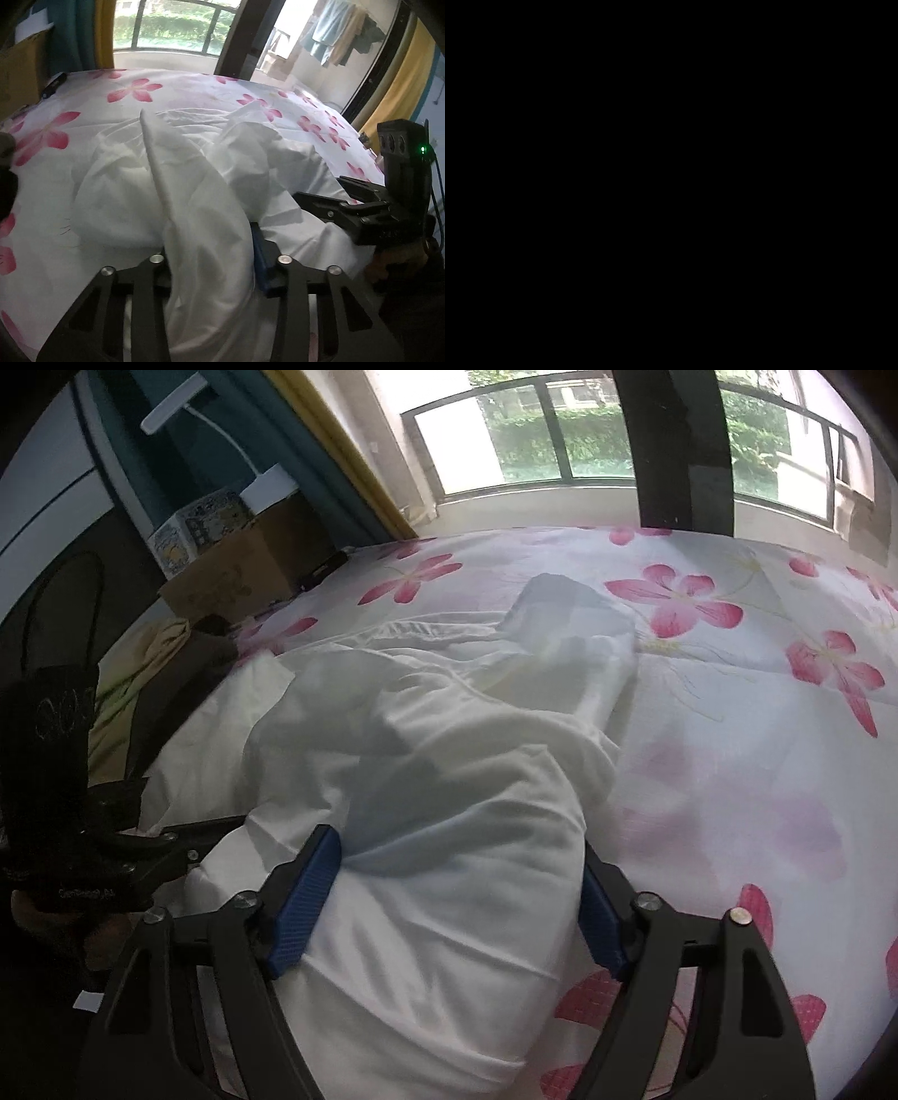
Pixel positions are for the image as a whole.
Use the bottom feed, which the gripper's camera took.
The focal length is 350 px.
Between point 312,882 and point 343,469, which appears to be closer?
point 312,882

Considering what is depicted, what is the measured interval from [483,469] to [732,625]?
183.8 centimetres

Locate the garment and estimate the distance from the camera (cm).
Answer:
[449, 775], 10.2 cm

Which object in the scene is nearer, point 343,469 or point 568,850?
point 568,850

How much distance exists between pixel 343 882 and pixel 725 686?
0.186 metres

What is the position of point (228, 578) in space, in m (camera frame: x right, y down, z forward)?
(-0.304, -0.233, 0.378)

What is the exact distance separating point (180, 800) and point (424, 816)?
0.444ft

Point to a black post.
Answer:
(673,448)

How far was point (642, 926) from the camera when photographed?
0.063 m

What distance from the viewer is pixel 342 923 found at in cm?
8.6

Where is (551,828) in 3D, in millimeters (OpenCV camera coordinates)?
(28, 23, 88)

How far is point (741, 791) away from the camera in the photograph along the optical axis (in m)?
0.098

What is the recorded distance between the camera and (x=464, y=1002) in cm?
6.7

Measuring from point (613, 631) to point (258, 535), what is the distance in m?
0.416

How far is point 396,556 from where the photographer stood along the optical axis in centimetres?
37.7

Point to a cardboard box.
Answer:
(236, 572)

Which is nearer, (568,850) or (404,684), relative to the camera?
(568,850)

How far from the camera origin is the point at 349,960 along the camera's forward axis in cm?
7.6

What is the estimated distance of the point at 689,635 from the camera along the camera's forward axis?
15.6 cm

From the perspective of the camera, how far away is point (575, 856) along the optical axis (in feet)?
0.284
